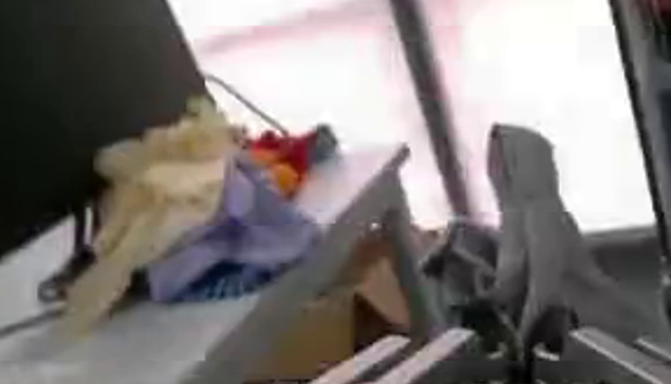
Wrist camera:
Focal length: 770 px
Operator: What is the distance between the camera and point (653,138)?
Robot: That's 1.22 m.
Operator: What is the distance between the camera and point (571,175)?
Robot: That's 2.13 m.
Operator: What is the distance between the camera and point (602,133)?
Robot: That's 2.04 m.
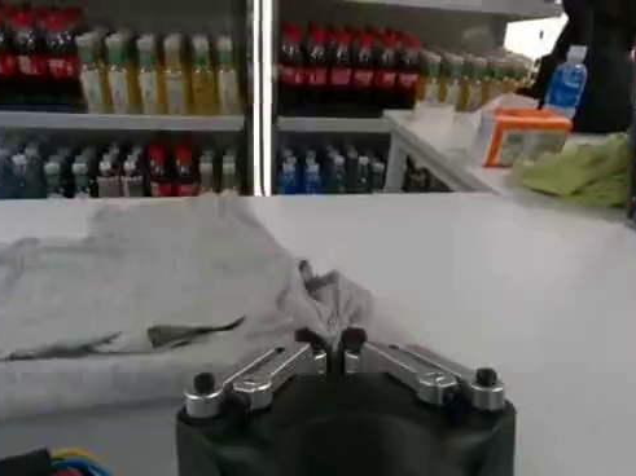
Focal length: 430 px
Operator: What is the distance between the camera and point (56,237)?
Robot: That's 0.45 m.
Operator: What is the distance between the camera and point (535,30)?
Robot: That's 1.51 m.
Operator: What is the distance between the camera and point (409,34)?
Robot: That's 1.57 m.
